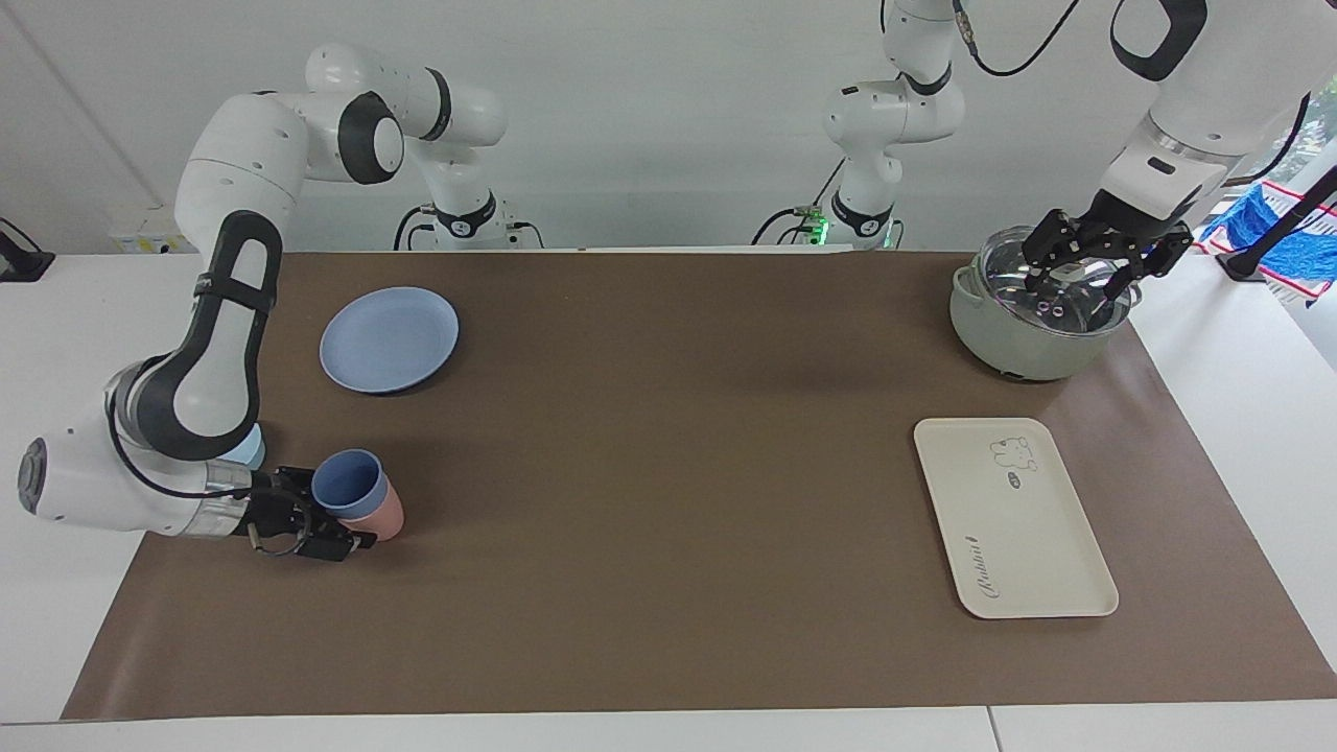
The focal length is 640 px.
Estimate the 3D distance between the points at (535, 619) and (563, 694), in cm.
10.0
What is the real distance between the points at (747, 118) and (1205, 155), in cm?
129.2
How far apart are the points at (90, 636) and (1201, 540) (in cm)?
152.1
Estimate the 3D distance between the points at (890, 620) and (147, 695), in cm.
93.6
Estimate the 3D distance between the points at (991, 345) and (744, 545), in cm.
52.9
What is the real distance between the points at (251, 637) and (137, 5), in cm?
144.1
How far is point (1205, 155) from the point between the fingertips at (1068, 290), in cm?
21.6
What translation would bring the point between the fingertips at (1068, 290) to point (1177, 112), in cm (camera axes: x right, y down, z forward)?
-2.9, -12.5, -19.5
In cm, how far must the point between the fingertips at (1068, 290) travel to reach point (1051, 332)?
27.2
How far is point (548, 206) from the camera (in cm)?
192.8
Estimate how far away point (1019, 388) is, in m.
1.07
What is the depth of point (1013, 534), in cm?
92.1
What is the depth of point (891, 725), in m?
0.78
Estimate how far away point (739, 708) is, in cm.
78.6
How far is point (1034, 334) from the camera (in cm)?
98.5
